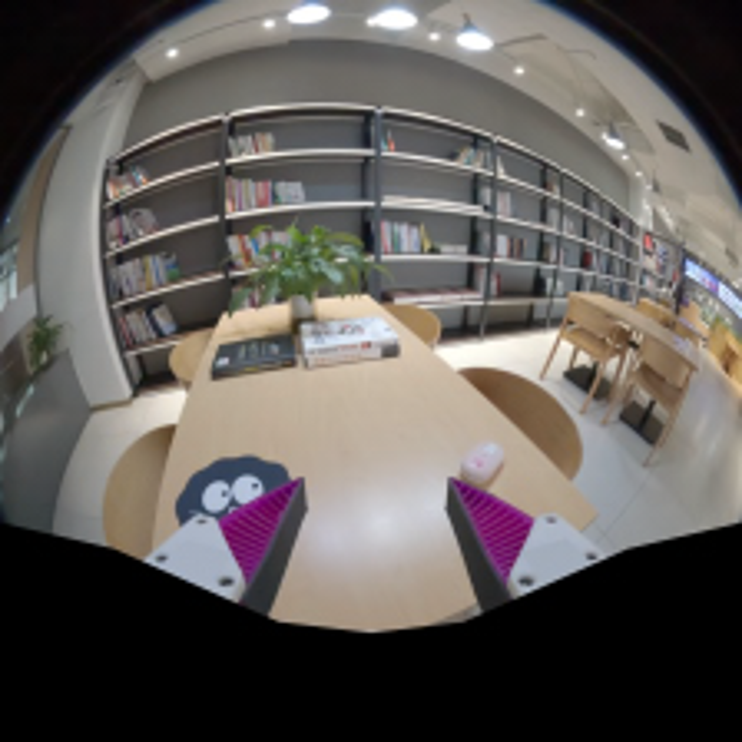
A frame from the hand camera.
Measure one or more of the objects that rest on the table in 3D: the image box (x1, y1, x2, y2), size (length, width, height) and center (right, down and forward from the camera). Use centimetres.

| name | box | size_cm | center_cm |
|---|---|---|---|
| pink computer mouse | [460, 441, 504, 487] | [9.2, 5.2, 3.7] | [19.0, 15.8, 44.3] |

